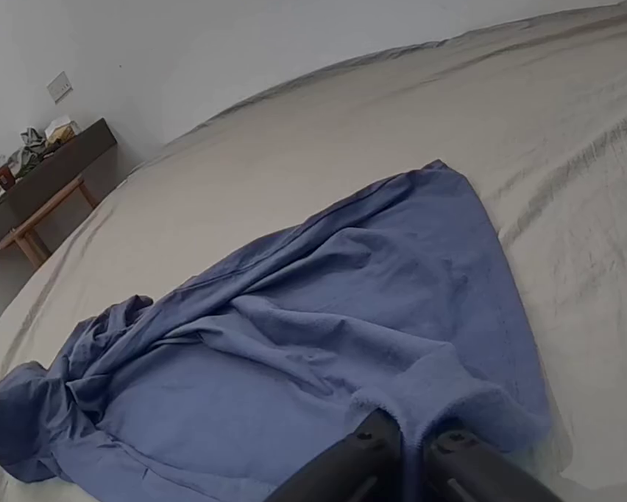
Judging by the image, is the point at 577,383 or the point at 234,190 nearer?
the point at 577,383

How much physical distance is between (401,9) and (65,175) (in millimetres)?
1413

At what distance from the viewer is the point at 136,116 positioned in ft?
5.485

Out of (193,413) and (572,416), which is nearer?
(572,416)

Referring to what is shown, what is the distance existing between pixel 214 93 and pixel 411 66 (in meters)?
0.833

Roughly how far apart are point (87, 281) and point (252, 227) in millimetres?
432

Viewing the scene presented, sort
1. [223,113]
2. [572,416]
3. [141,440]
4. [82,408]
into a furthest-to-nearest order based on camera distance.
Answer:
1. [223,113]
2. [82,408]
3. [141,440]
4. [572,416]

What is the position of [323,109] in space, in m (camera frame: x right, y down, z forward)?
(0.015, -0.332, 0.956)

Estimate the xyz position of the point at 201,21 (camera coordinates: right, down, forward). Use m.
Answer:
(-0.431, -0.790, 1.324)

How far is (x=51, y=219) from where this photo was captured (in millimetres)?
1667

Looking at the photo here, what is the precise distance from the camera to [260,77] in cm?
139.8

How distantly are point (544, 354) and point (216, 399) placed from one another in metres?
0.266

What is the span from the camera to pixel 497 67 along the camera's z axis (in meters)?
0.701

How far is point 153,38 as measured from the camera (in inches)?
55.76

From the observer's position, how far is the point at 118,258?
2.594ft

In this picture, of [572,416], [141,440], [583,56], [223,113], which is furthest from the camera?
[223,113]

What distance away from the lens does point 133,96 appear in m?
1.615

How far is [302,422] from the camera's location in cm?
28.7

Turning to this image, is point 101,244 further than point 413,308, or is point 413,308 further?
point 101,244

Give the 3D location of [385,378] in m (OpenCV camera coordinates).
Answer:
(0.048, 0.089, 0.281)

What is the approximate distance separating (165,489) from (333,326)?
0.193m

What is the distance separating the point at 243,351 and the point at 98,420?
19.7 centimetres

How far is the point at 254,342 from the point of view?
14.36 inches
